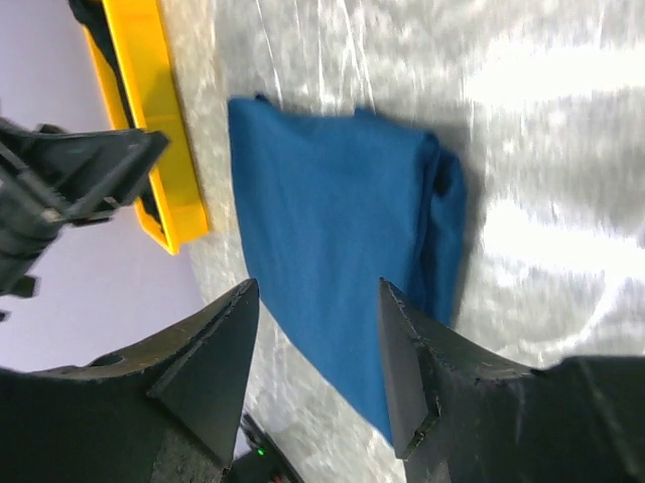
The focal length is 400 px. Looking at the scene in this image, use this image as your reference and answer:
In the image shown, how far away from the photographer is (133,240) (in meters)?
0.74

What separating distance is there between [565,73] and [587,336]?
4.13 inches

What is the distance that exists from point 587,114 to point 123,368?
0.529ft

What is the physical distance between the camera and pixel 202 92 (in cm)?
45.4

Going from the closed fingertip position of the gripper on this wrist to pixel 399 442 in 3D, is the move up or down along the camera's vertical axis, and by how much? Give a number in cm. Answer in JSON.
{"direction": "down", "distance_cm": 3.3}

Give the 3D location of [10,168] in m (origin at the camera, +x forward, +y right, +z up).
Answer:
(0.302, -0.247, 0.055)

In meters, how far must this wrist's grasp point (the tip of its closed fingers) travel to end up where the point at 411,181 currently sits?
0.07

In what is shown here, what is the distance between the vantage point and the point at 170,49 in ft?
1.66

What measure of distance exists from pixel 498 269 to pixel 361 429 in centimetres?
24.2

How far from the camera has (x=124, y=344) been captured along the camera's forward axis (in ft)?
2.56

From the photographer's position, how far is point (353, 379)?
0.27 metres

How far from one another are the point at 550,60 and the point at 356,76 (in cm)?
11.5

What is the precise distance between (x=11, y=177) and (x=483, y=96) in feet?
1.10

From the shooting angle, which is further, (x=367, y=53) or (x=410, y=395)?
(x=367, y=53)

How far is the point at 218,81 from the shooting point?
405mm

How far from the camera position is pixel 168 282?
0.80m

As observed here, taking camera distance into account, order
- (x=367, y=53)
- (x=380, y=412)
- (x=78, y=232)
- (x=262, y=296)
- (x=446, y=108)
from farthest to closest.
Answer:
(x=78, y=232)
(x=262, y=296)
(x=380, y=412)
(x=367, y=53)
(x=446, y=108)

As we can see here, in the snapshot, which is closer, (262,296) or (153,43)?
(262,296)

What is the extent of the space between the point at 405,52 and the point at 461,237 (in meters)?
0.10

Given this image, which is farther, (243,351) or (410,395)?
(243,351)

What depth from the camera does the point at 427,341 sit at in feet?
0.29

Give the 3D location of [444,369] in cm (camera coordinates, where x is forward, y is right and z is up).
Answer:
(6.8, 2.0, -2.3)

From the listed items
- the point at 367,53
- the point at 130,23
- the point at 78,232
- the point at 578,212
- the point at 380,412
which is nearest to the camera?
the point at 578,212

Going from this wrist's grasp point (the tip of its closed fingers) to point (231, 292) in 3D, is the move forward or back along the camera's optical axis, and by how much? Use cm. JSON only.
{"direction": "back", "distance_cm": 2.0}

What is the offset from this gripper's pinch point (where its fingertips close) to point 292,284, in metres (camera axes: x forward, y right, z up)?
(0.174, -0.026, -0.018)

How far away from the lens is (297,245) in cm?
30.5

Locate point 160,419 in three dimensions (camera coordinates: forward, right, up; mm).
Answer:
(66, -29, -30)
